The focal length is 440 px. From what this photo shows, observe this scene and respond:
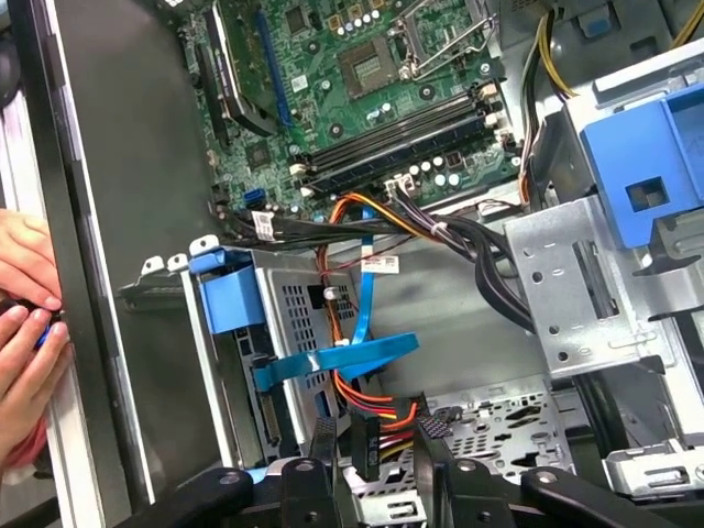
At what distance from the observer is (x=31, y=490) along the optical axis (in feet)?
2.922

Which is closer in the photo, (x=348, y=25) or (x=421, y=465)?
(x=421, y=465)

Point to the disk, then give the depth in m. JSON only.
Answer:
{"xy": [264, 416], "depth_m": 0.210}

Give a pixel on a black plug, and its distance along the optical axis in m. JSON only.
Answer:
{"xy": [367, 447], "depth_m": 0.161}

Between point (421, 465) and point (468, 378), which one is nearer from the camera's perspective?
point (421, 465)

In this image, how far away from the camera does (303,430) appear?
0.686ft

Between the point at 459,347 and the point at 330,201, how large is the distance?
0.149 m

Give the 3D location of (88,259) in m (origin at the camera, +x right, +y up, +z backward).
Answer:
(-0.137, 0.005, -0.227)

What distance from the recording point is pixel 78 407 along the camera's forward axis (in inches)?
18.09

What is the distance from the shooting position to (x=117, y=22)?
312 millimetres

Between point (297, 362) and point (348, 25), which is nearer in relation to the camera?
point (297, 362)

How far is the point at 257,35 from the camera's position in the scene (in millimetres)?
351

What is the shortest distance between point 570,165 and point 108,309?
9.16 inches

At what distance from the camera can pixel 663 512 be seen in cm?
13.7

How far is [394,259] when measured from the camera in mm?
290

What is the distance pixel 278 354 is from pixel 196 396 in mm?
107

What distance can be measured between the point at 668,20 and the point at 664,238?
0.223 metres

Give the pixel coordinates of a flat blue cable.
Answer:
[352,356]

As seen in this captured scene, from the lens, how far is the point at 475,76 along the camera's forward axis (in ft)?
1.028

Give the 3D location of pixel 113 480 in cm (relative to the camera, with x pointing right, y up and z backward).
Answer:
(-11.5, -10.3, -21.1)
